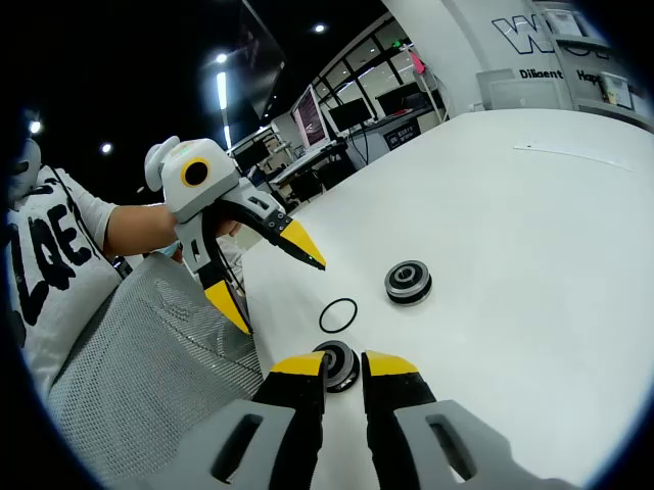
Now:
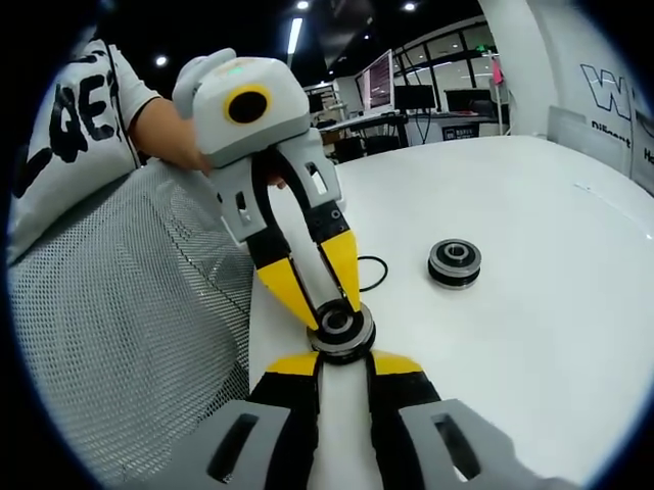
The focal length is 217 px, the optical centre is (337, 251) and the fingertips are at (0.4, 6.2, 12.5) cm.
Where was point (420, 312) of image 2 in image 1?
[390, 333]
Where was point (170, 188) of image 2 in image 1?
[156, 283]
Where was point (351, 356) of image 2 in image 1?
[342, 385]
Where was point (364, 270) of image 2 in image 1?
[338, 312]
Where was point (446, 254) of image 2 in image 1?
[397, 280]
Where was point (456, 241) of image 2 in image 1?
[403, 264]
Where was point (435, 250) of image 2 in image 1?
[388, 279]
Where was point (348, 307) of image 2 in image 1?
[332, 346]
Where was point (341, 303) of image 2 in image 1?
[326, 345]
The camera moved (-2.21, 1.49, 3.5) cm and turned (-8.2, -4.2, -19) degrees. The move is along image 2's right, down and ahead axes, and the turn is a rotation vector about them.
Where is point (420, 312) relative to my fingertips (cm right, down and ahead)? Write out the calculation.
Same point in image 1: (390, 333)
Lens distortion: too large to triangulate
Depth ≈ 13.7 cm
Right of the camera ≈ 5.7 cm
Down from the camera ≈ 4.3 cm
Offset = (right, down, depth) − fingertips = (5.7, 4.3, 13.7) − (0.4, 6.2, 12.5) = (5.3, -1.9, 1.2) cm
If I closed now, would that point be between the fingertips? no
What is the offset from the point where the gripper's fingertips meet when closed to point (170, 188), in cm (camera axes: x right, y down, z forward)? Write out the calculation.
Same point in image 1: (156, 283)
Lens distortion: too large to triangulate
Depth ≈ 19.8 cm
Right of the camera ≈ -20.4 cm
Down from the camera ≈ -7.7 cm
Offset = (right, down, depth) − fingertips = (-20.4, -7.7, 19.8) − (0.4, 6.2, 12.5) = (-20.8, -13.9, 7.3) cm
If I closed now, would that point be between the fingertips? no
